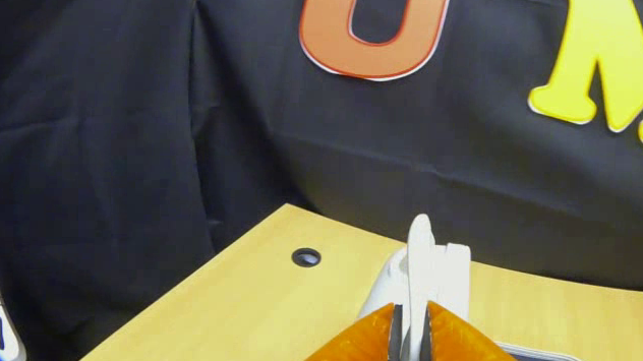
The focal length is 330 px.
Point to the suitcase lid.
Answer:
(420, 260)

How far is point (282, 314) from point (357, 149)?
353mm

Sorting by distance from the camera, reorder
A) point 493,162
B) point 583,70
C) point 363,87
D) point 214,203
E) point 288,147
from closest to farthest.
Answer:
point 583,70, point 493,162, point 363,87, point 288,147, point 214,203

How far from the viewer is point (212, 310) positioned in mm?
438

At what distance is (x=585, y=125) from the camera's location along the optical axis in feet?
1.20

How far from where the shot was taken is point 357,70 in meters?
0.55

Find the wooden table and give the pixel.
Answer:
(227, 326)

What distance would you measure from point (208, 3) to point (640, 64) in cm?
83.4

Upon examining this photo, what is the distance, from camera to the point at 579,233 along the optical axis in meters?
0.43

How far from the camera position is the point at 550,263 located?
0.49m

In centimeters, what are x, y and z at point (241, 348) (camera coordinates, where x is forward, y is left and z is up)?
(38.0, 12.5, -25.1)

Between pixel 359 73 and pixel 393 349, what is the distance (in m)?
0.53

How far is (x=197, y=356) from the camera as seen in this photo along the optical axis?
13.93 inches

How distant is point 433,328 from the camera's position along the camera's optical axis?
11.1 centimetres

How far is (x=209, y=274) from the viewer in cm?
51.6

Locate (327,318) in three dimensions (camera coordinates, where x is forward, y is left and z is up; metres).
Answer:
(0.445, 0.004, -0.230)

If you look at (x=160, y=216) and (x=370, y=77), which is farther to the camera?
(x=160, y=216)

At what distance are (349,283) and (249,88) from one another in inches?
18.69

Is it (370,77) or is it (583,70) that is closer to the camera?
(583,70)
